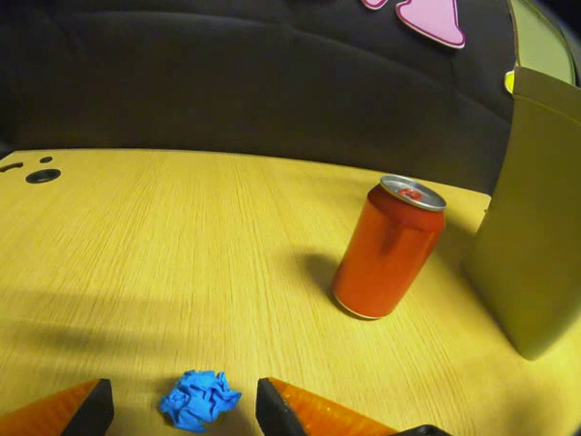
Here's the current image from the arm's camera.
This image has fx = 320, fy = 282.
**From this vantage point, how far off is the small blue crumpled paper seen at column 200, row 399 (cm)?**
Relative to the camera, the small blue crumpled paper seen at column 200, row 399 sits at a depth of 12 cm.

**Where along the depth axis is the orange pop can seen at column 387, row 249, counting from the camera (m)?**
Relative to the camera, the orange pop can seen at column 387, row 249 sits at a depth of 0.21 m.

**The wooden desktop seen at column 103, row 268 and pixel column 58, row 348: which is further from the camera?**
Of the wooden desktop seen at column 103, row 268 and pixel column 58, row 348, the camera is farther from the wooden desktop seen at column 103, row 268.

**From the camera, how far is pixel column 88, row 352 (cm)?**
The depth of pixel column 88, row 352 is 14 cm.

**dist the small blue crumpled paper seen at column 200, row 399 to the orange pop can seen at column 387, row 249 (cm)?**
From the small blue crumpled paper seen at column 200, row 399 to the orange pop can seen at column 387, row 249 it is 16 cm.

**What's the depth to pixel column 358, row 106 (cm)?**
Seen from the camera, pixel column 358, row 106 lies at a depth of 48 cm.

